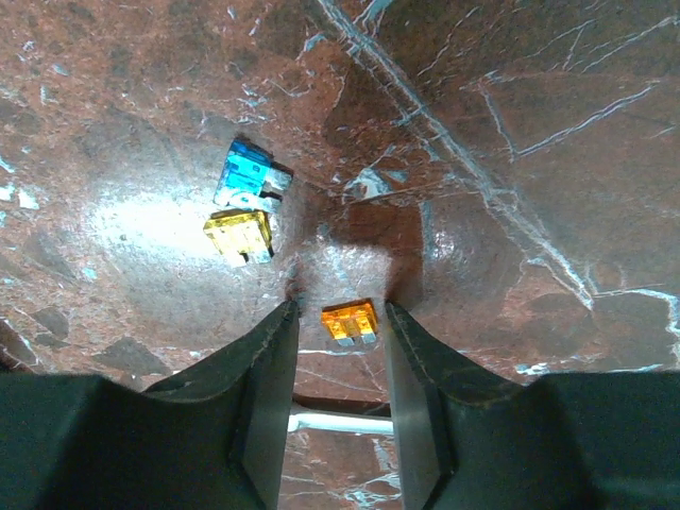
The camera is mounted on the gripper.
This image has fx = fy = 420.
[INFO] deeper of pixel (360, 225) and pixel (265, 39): pixel (360, 225)
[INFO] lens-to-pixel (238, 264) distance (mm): 138
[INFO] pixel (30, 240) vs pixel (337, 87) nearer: pixel (337, 87)
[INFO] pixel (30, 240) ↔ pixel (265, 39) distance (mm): 105
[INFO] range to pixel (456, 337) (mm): 155
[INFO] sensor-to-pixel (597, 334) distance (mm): 150
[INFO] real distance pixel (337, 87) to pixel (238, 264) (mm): 65
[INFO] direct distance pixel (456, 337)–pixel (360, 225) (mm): 60
